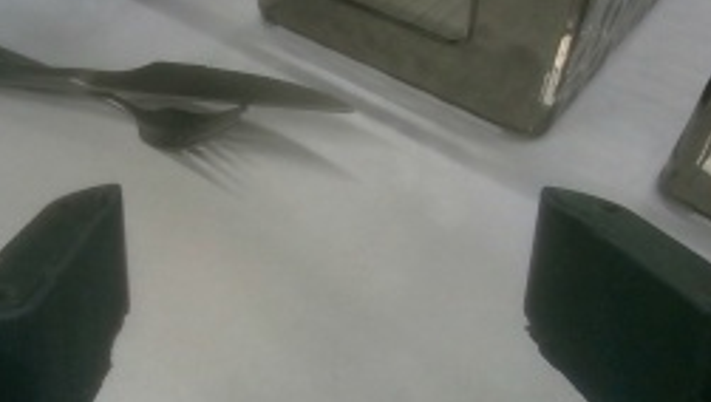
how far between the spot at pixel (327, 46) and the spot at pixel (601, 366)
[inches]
8.6 in.
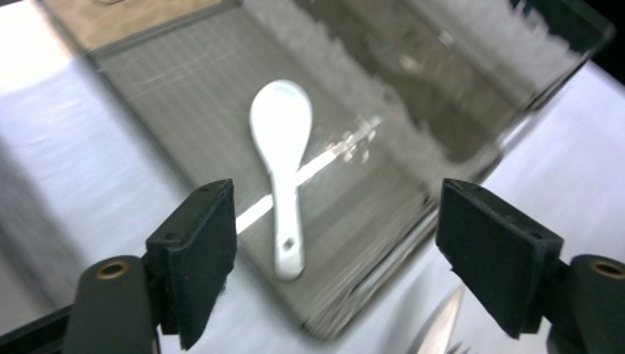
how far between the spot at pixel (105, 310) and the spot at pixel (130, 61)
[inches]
9.7 in.
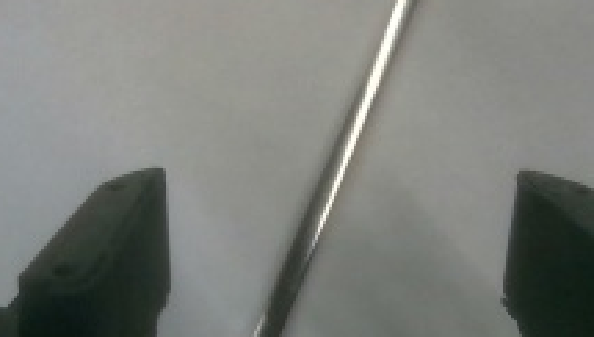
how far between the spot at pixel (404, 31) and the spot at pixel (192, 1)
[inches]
2.0 in.
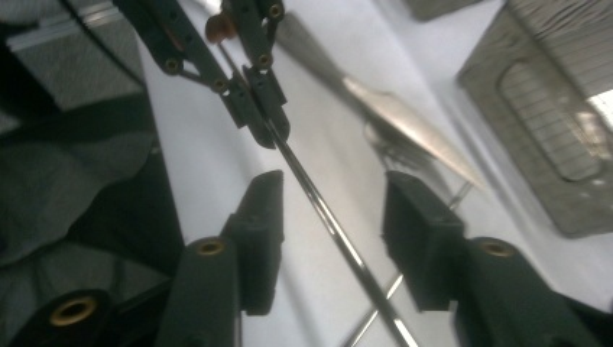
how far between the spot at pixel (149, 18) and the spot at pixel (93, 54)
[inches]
47.5 in.
